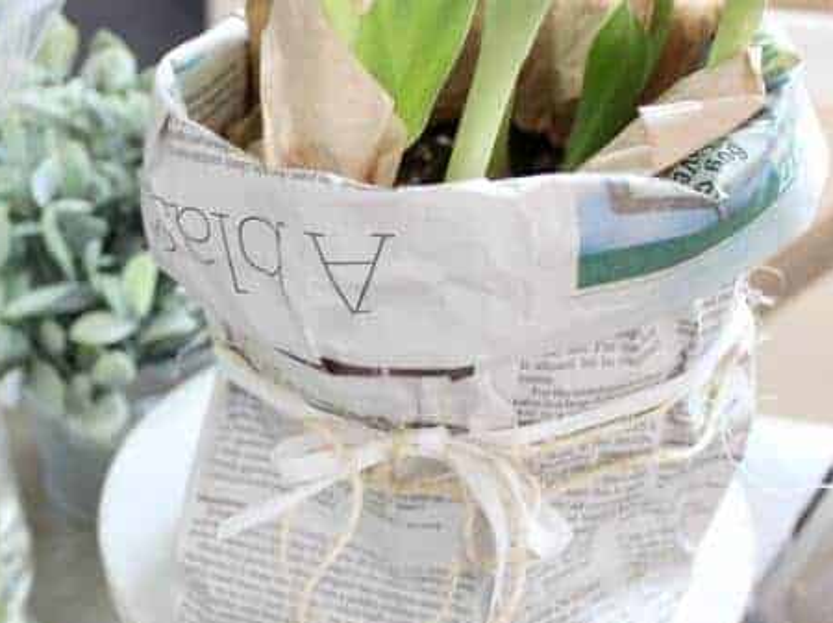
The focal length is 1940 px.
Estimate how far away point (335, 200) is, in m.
0.486
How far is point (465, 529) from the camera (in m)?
0.540
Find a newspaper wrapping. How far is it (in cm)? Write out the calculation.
Position in the image: (460, 392)
Edge pixels: (210, 415), (748, 370)
Apparent size = √((748 − 210)² + (415 − 370)²) = 540 px
Physical size ≈ 14.7 cm
Depth = focal length × physical size ÷ apparent size = 1940 × 14.7 ÷ 540 = 52.8 cm
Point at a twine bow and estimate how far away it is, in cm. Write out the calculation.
Position in the image: (465, 474)
Edge pixels: (217, 529), (721, 422)
Apparent size = √((721 − 217)² + (529 − 422)²) = 515 px
Physical size ≈ 14.1 cm
Depth = focal length × physical size ÷ apparent size = 1940 × 14.1 ÷ 515 = 53.1 cm
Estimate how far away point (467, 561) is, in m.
0.547
